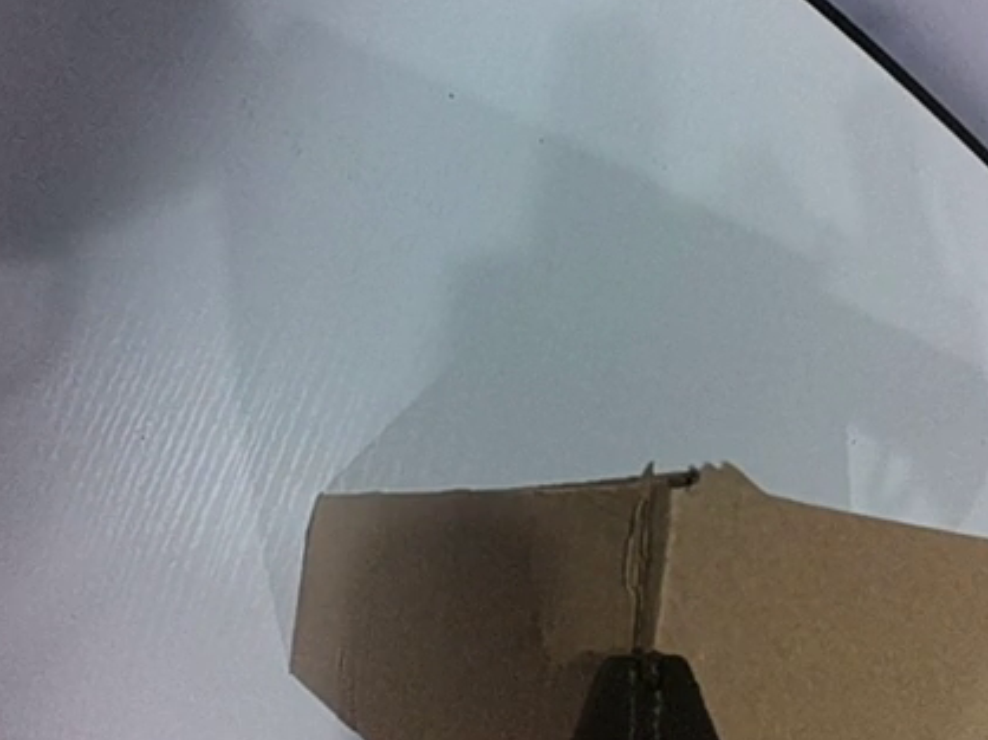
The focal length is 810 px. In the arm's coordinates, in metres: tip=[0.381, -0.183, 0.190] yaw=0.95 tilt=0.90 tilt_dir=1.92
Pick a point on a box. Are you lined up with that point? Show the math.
Box: pixel (892, 670)
Spot straight below the gripper: (513, 648)
Error right in the picture: about 0.053 m
Error up in the picture: about -0.007 m
Picture right, in the arm's axes = (cos(yaw), sin(yaw)) = (cos(0.95), sin(0.95)) = (0.582, 0.813)
Picture up, in the arm's axes = (-sin(yaw), cos(yaw)) = (-0.813, 0.582)
Move = error right * picture right + error up * picture up = 0.053 * (0.582, 0.813) + (-0.007) * (-0.813, 0.582) = (0.037, 0.039) m
New position = tip + move = (0.381, -0.183) + (0.037, 0.039) = (0.418, -0.144) m
Length of the move = sqrt(0.037^2 + 0.039^2) = 0.054 m
Lined up (within 0.02 m)? 0.054 >= 0.02, so no
